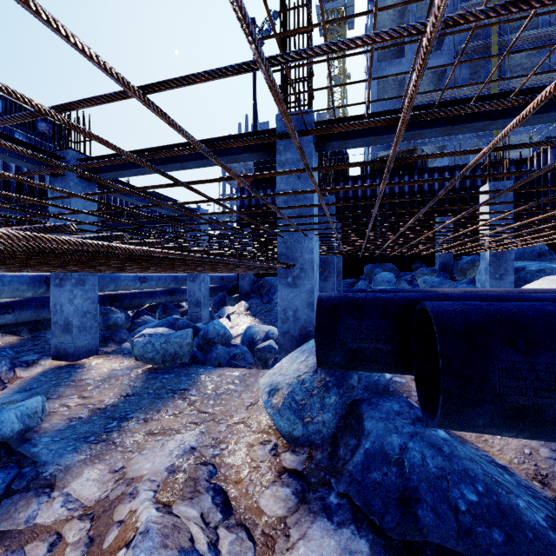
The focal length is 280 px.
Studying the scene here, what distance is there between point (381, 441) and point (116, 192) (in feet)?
9.48

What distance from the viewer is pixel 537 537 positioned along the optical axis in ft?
5.49

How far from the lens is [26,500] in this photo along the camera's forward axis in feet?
7.07

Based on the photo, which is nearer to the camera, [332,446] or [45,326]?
[332,446]

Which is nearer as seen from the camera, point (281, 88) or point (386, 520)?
point (386, 520)

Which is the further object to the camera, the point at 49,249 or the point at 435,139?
the point at 435,139

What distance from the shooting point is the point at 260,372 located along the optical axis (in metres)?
4.91

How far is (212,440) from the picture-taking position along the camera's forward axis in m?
2.82

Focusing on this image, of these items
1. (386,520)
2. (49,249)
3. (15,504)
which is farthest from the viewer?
(15,504)

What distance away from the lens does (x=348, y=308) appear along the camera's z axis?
2256mm

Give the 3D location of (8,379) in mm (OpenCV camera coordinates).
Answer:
(-4996, 1874, 5148)

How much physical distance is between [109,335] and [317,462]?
8.79 m

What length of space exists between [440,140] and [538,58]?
12692 millimetres

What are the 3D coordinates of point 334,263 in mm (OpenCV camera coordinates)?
(1892, -477, 9242)

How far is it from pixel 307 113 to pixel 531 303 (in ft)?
12.3

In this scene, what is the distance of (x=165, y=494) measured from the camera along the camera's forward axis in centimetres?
206

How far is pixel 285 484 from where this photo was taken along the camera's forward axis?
226 centimetres

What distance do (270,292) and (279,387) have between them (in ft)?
40.6

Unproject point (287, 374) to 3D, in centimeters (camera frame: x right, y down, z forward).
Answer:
(10, 102, 294)

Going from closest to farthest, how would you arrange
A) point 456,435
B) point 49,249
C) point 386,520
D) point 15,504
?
point 49,249 → point 386,520 → point 15,504 → point 456,435

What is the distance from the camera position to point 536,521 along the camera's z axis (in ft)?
5.68

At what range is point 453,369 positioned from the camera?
1.27 meters

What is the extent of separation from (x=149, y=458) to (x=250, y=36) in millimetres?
3074
